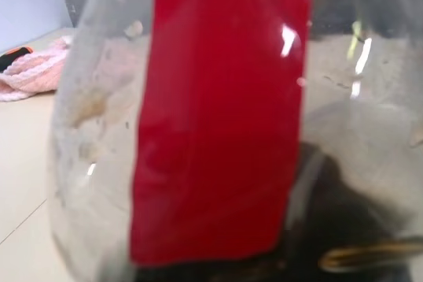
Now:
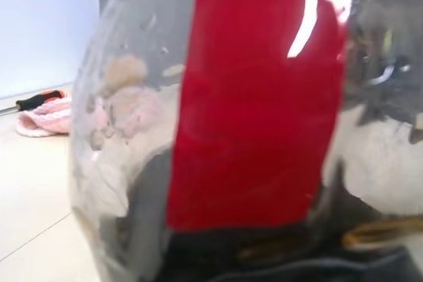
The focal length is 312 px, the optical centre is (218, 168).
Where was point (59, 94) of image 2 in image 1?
[27, 51]
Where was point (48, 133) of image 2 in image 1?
[26, 95]
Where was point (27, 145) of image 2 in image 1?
[6, 110]
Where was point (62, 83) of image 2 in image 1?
[28, 40]
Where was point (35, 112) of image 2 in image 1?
[7, 73]
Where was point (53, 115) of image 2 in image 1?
[28, 73]
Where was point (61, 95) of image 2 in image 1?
[30, 51]
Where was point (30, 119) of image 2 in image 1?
[3, 82]
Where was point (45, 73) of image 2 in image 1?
[5, 31]
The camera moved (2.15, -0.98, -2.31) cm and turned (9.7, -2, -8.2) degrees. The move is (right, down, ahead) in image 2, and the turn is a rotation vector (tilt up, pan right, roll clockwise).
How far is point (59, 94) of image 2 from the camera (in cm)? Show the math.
Same point in image 1: (27, 51)
Lens distortion: small
Corrected for the turn = (27, 51) rotated by (-9.7, 2, 8.2) degrees = (65, 87)
Disparity in y = 87 - 94 = -7 px, too small to triangulate
Depth by eye ≈ 55.3 cm
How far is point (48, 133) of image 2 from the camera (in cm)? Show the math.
Same point in image 1: (26, 95)
Lens distortion: small
Corrected for the turn = (26, 95) rotated by (-9.7, 2, 8.2) degrees = (54, 125)
Disparity in y = 125 - 133 = -8 px, too small to triangulate
Depth by eye ≈ 44.2 cm
